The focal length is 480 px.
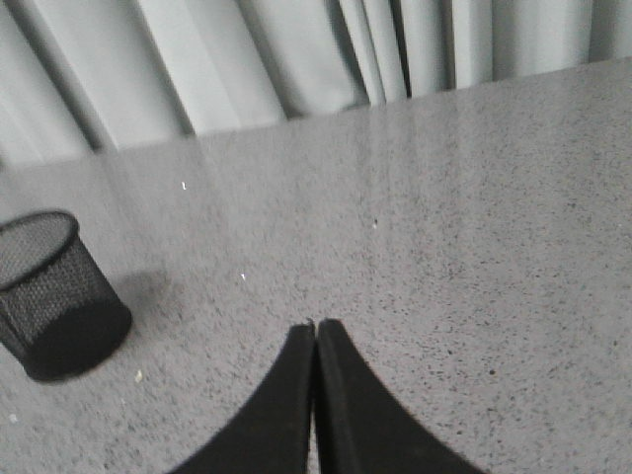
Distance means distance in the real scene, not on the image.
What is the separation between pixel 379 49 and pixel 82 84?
1.276 feet

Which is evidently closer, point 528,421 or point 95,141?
point 528,421

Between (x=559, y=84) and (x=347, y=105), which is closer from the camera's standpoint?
(x=559, y=84)

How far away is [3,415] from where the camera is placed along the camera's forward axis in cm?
33.9

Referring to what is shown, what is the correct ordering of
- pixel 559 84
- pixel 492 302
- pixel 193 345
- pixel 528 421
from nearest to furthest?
pixel 528 421 < pixel 492 302 < pixel 193 345 < pixel 559 84

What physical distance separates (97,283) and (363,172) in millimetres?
274

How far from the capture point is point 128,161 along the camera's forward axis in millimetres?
646

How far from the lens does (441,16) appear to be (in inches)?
23.62

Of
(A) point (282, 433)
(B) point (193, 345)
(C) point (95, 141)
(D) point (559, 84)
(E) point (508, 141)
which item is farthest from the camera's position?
(C) point (95, 141)

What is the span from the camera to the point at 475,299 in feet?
1.107

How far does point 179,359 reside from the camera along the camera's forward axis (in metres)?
0.349

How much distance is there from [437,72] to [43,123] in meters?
0.536

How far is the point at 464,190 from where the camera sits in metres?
0.442

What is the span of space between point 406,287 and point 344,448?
0.300 m

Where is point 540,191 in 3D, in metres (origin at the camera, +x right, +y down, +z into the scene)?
(0.190, -0.031, 0.419)

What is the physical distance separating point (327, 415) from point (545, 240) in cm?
33.2

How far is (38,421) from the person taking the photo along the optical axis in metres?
0.330

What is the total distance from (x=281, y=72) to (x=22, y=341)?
46.5cm

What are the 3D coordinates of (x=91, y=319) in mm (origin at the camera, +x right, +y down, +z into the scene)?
(-165, 67, 351)

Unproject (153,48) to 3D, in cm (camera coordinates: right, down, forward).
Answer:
(-22.1, -23.7, 64.8)

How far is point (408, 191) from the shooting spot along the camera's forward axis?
459mm

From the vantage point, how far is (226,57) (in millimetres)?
609

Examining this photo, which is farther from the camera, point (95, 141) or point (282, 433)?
point (95, 141)
